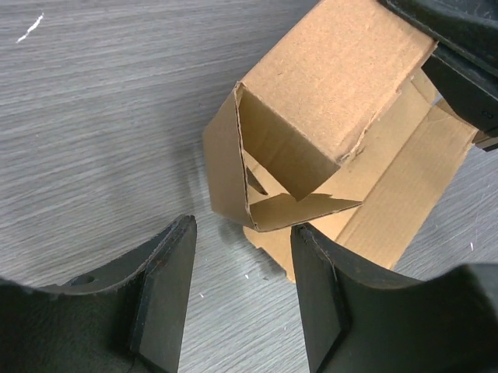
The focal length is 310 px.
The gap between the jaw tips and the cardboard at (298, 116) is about 6.1 cm.
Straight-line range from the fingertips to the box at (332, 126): 6.4 cm.
